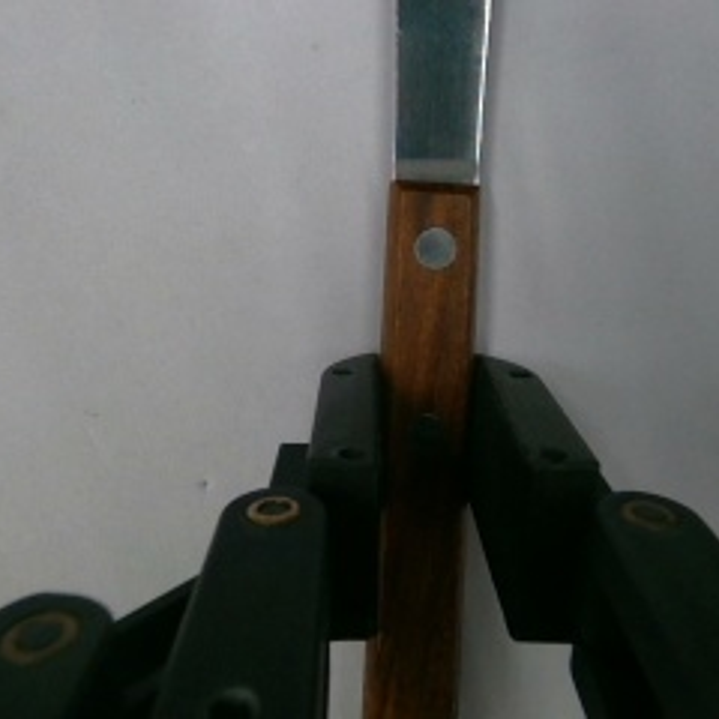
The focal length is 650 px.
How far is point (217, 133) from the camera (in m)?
0.099
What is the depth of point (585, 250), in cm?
10.2
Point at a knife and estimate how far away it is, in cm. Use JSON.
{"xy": [432, 217], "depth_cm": 8.7}
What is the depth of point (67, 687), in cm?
4.9
